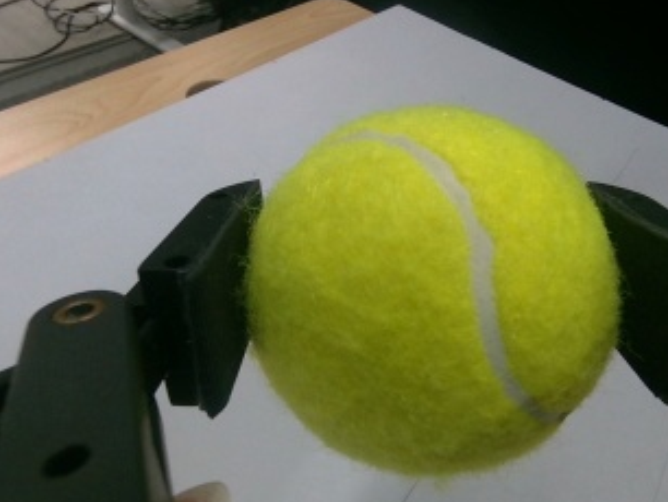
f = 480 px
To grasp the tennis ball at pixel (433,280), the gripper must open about 2.6 in.
